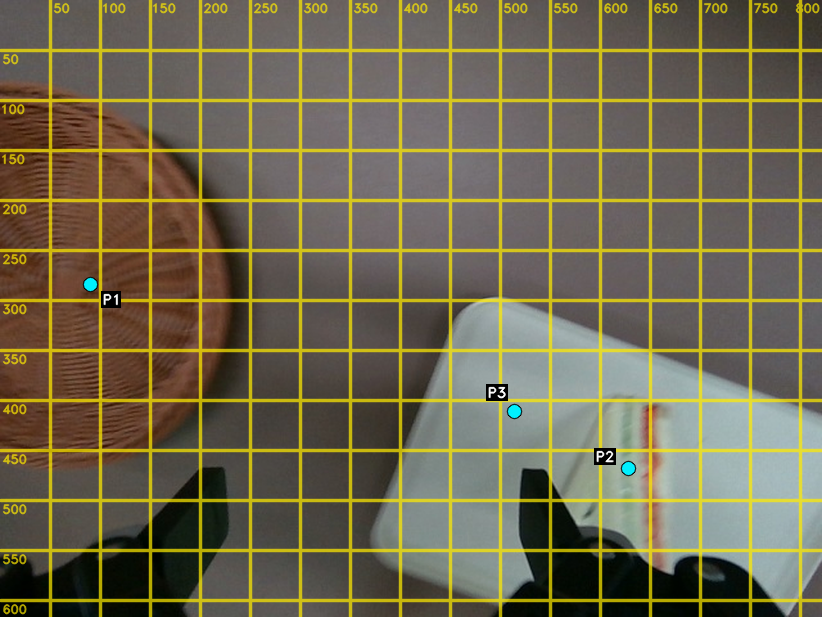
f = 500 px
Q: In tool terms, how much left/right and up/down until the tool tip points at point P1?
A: 25.7 cm left / 3.6 cm up
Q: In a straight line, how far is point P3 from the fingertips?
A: 28.9 cm
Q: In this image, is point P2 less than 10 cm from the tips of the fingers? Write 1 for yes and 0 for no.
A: 0
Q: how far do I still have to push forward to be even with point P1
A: 26.0 cm
